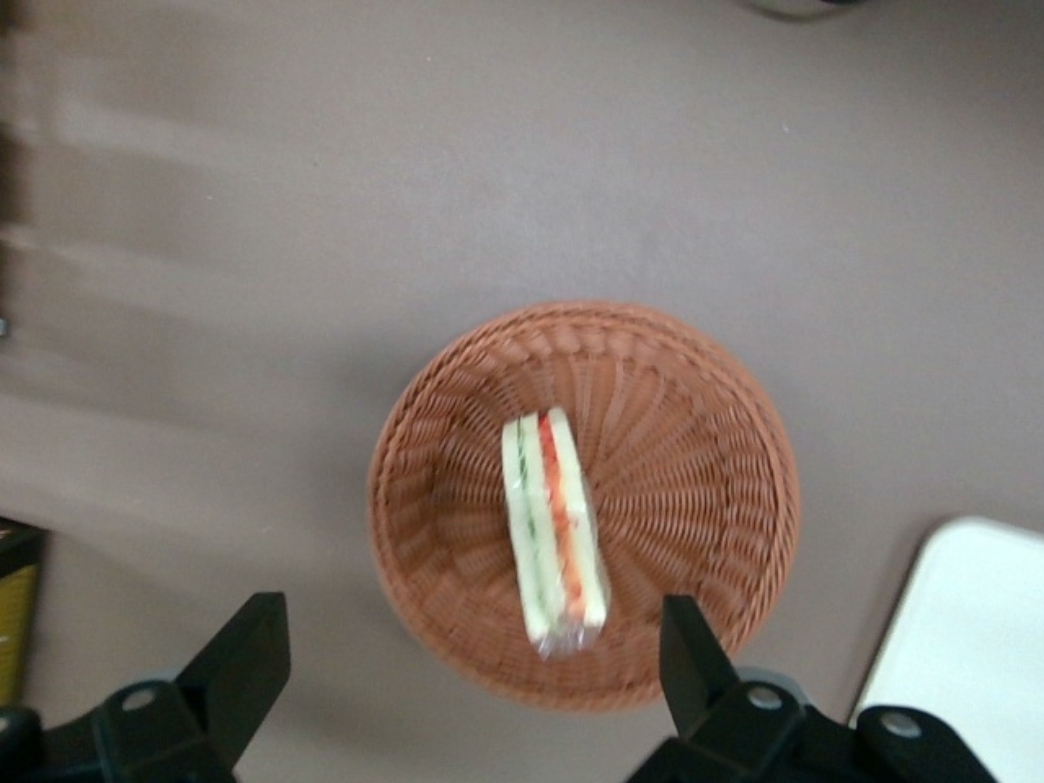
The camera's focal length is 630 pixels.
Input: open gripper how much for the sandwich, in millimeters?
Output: 53
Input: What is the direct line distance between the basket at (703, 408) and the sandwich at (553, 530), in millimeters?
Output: 144
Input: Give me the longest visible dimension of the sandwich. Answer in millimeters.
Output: 158
